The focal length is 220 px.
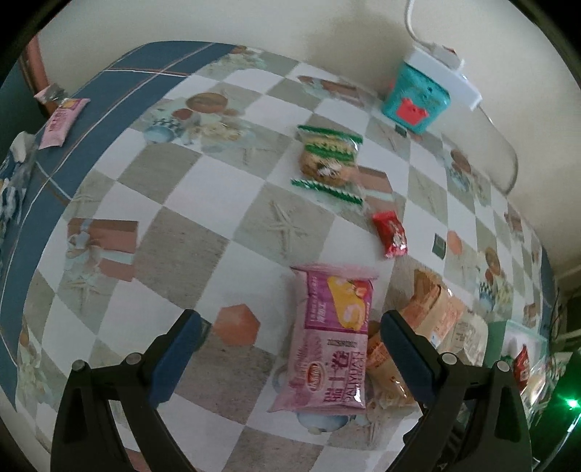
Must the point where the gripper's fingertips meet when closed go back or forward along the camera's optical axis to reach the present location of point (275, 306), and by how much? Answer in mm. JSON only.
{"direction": "forward", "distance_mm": 23}

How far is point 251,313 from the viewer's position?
149mm

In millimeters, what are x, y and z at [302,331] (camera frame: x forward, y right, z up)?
(127, 8, -49)

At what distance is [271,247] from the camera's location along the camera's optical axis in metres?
0.17

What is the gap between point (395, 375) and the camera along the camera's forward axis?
0.12m

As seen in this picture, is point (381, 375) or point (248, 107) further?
point (248, 107)

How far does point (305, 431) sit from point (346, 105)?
1.174 ft

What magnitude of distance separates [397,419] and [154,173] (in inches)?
12.25

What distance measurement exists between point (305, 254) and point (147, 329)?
13.3 cm

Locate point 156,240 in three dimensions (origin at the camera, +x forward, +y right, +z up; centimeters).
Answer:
(15.1, -10.3, 0.7)

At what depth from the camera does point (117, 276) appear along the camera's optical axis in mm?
135

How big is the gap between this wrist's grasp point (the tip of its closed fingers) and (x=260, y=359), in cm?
4.7

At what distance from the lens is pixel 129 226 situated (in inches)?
5.85

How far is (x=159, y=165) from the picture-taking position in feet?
0.56

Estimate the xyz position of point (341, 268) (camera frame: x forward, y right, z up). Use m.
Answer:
(0.161, 0.038, -0.014)

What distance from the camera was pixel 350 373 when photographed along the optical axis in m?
0.11

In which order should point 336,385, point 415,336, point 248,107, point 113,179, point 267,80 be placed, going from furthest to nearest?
point 267,80, point 248,107, point 113,179, point 336,385, point 415,336

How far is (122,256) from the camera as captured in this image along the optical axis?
0.460 ft

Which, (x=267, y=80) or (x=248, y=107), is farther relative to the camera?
(x=267, y=80)

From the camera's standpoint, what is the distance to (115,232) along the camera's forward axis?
0.14 meters

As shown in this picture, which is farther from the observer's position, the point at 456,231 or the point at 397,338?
the point at 456,231

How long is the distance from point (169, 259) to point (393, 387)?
191 mm

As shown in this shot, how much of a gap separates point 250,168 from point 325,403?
0.19m

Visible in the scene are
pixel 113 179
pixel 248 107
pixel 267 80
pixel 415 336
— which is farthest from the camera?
pixel 267 80

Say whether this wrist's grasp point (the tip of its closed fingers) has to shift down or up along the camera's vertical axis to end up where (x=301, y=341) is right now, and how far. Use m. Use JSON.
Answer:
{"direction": "down", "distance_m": 0.020}

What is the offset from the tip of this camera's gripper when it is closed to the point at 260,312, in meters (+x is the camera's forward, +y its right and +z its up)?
(0.020, -0.020, -0.009)

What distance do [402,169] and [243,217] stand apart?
0.19 m
